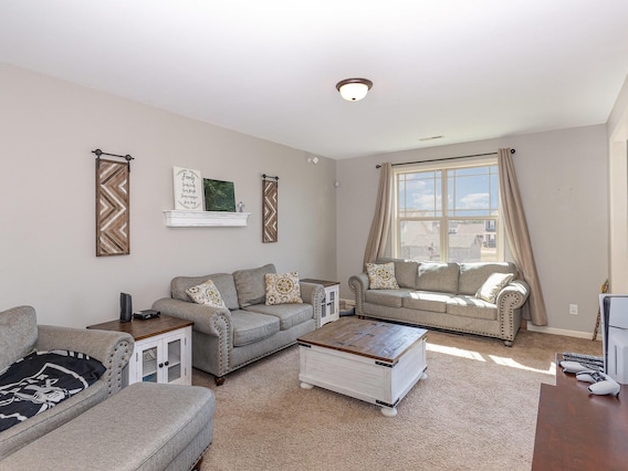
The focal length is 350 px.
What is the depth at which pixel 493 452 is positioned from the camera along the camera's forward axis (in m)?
2.17

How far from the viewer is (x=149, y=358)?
267cm

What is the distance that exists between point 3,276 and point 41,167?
86cm

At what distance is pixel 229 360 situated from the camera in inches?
122

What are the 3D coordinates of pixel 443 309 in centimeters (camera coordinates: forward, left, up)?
(447, -163, -92)

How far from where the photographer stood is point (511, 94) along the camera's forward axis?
129 inches

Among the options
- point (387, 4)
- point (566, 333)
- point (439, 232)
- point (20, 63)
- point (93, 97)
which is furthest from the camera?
point (439, 232)

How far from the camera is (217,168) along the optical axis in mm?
4105

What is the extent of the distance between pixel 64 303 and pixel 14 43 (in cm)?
189

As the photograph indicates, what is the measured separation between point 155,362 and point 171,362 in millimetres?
168

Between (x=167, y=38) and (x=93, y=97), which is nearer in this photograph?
(x=167, y=38)

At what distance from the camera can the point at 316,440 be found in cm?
227

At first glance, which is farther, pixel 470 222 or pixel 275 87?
pixel 470 222

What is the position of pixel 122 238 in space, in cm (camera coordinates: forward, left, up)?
(316, 176, -2)

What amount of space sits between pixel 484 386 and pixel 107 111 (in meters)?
4.10

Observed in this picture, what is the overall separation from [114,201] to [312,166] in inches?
127

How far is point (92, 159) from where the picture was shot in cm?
297

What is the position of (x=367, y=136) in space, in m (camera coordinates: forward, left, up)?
(4.69, -0.71, 1.32)

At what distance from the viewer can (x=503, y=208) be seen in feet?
15.7

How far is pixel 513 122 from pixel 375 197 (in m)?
2.31

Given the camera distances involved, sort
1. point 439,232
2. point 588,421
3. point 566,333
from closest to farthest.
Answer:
point 588,421, point 566,333, point 439,232

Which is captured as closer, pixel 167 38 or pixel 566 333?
pixel 167 38

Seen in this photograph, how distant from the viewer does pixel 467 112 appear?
3.74m
